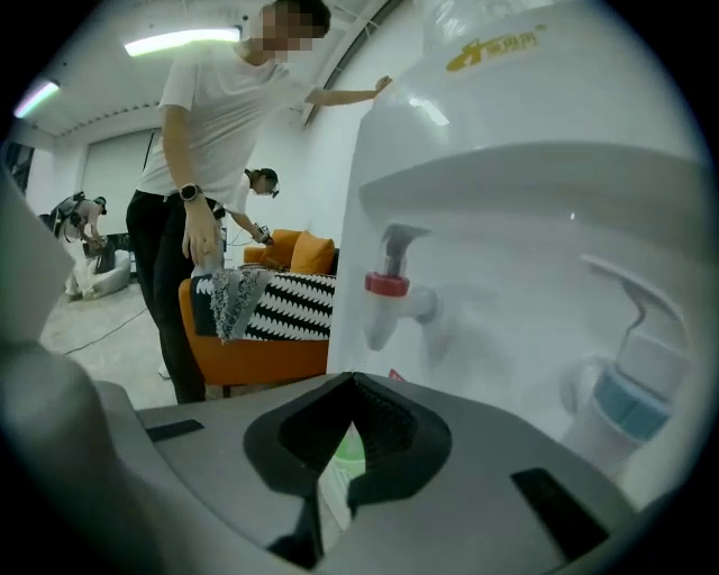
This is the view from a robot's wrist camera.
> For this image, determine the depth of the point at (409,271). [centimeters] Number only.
12.1
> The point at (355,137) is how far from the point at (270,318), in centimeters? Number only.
107.8
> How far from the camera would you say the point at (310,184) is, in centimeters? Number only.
166.9
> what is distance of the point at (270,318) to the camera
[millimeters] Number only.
461
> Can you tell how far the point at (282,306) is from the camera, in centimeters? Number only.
48.0
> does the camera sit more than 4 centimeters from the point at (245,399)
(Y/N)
Y
